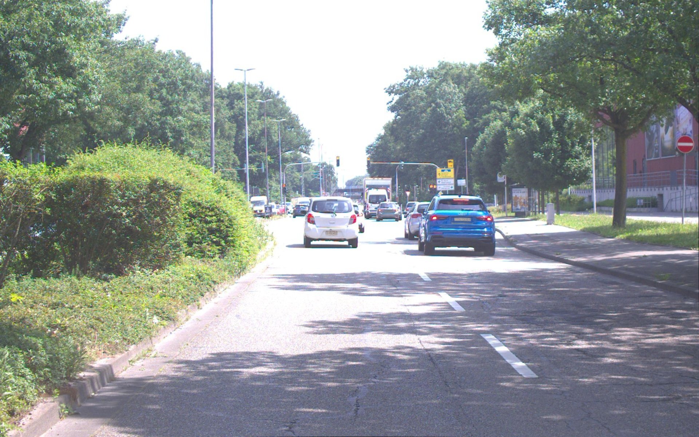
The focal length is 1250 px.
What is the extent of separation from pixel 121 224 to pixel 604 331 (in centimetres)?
743

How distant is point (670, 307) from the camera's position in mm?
17044

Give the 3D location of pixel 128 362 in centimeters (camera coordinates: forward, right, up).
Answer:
(1053, -184, -124)

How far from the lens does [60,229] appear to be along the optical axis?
17.9m

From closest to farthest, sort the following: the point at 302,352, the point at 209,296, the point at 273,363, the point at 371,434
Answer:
the point at 371,434, the point at 273,363, the point at 302,352, the point at 209,296

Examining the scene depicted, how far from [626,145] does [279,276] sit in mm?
24184

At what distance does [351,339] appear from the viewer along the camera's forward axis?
43.1ft

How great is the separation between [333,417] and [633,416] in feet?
6.75

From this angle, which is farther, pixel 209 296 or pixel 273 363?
pixel 209 296

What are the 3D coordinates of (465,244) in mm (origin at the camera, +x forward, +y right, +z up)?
(31622, 2989, -778)

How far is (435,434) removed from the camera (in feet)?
26.2

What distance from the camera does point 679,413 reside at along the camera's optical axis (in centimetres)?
881

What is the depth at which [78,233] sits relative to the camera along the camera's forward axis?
1765cm

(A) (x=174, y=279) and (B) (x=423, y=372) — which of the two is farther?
(A) (x=174, y=279)

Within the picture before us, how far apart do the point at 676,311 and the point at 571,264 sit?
11038 millimetres

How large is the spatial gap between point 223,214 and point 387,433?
50.8ft

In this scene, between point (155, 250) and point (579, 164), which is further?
point (579, 164)

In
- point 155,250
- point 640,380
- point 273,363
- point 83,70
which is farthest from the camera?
point 83,70

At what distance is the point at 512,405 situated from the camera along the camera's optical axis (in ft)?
29.8

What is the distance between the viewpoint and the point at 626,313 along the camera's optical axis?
16.0m

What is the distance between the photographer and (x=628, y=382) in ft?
33.5

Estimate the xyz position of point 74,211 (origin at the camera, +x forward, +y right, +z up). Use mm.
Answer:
(17519, -3829, 39)

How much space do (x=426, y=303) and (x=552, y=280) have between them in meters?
5.62
